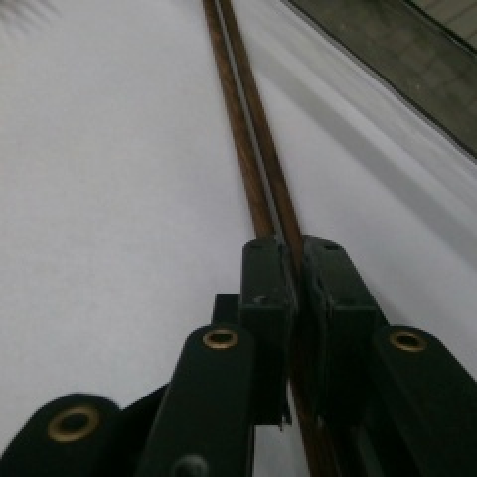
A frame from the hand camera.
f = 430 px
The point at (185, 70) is 0.000 meters above the table.
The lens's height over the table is 0.119 meters.
